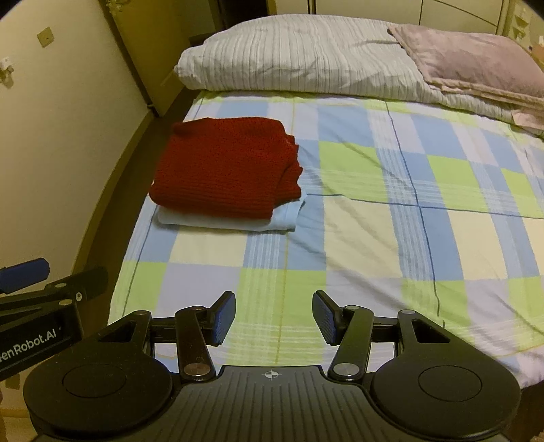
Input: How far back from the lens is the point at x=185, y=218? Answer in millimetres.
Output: 465 millimetres
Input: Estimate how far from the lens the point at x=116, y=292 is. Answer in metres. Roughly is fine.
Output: 0.43 metres
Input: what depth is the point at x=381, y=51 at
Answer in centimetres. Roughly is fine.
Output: 66 centimetres
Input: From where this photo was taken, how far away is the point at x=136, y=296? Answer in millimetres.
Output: 423 millimetres
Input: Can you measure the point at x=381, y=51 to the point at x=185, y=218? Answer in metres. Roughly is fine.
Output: 0.85 metres
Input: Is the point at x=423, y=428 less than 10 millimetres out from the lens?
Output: no
